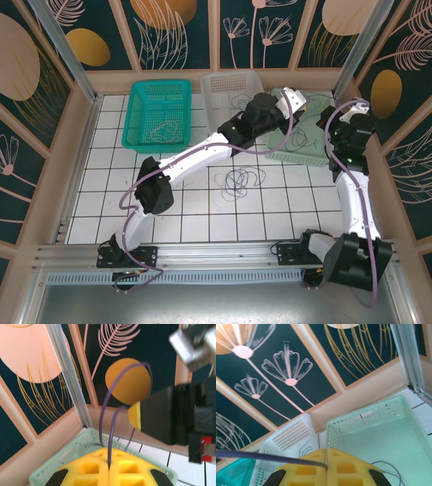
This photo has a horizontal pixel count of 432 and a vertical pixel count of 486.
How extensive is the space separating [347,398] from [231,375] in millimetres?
425

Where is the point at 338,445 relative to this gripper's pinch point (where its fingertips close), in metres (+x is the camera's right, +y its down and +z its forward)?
(0.050, 0.102, 0.374)

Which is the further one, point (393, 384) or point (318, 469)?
point (393, 384)

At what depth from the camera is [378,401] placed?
0.544m

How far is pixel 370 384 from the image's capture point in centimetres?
51.3

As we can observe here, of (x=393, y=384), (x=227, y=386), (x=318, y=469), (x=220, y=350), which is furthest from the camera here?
(x=393, y=384)

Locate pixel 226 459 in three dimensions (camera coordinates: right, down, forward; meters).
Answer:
(-0.514, 0.279, 0.695)

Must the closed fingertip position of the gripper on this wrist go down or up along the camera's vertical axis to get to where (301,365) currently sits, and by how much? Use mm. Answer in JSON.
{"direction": "up", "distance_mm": 174}

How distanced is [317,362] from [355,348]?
0.131 metres

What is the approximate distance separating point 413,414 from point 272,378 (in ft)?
1.444

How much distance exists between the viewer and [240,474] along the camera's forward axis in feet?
2.117

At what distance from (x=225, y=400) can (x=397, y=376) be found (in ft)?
2.166

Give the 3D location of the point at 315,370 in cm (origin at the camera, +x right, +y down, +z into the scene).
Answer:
(-3.0, -12.4, 46.5)

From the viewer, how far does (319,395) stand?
0.523 metres

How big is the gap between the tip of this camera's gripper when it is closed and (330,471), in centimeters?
3.1

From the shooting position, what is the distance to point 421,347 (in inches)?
15.38

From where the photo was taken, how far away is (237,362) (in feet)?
1.403

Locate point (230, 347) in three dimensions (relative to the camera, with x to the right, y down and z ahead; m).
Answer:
(-0.285, -0.178, 0.401)

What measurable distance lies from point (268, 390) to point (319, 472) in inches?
19.12

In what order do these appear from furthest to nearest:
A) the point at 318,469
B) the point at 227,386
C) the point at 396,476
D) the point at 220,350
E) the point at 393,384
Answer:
1. the point at 393,384
2. the point at 227,386
3. the point at 220,350
4. the point at 396,476
5. the point at 318,469

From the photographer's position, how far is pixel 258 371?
1.473ft

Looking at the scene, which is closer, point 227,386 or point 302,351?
point 302,351

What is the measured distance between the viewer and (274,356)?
427 mm

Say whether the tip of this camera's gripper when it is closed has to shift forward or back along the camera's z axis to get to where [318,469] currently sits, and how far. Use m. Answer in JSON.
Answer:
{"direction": "back", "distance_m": 0.029}

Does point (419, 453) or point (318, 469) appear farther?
point (419, 453)

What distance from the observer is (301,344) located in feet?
1.356

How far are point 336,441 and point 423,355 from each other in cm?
38.3
